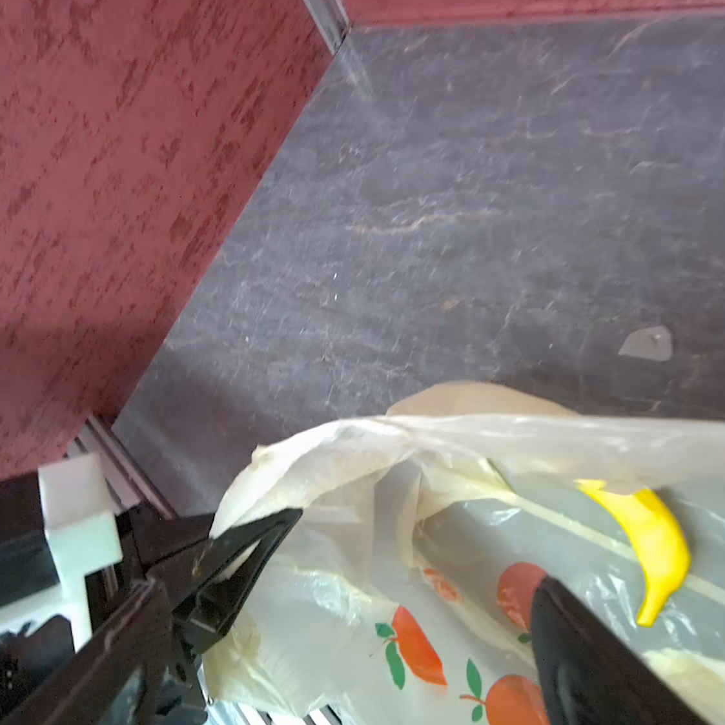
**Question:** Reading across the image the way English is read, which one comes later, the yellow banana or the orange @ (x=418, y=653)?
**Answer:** The yellow banana

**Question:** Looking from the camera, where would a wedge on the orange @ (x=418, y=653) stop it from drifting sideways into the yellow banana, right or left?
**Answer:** Right

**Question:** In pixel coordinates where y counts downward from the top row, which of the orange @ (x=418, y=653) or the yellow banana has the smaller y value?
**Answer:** The yellow banana

